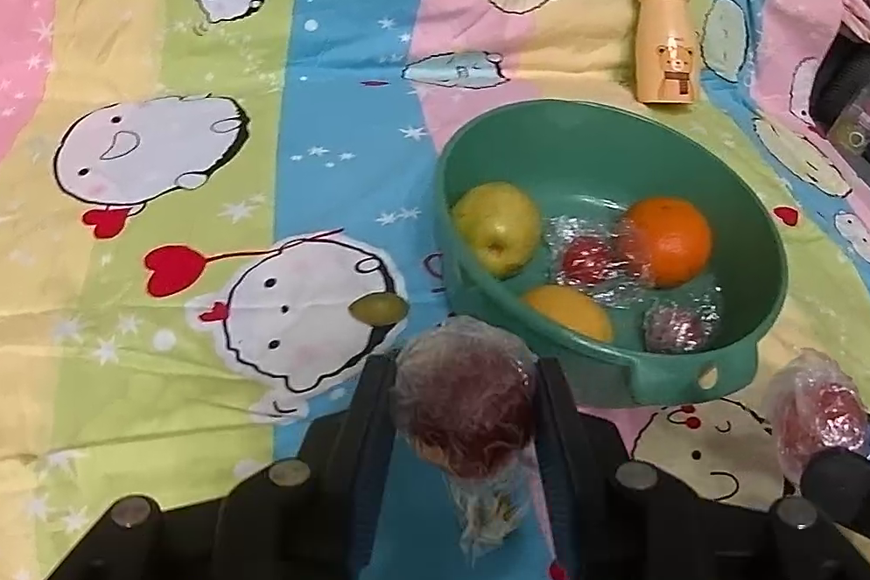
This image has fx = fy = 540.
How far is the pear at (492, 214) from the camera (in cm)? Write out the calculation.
Actual size: about 5.2 cm
Opposite edges: (471, 189), (529, 260)
Size in the image = sqrt((529 - 471)^2 + (260 - 189)^2) = 92 px
Distance from the camera = focal length * actual size / size in the image = 540 * 5.2 / 92 = 30.5 cm
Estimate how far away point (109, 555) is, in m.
0.053
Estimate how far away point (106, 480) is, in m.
0.190
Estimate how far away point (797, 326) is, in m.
0.336
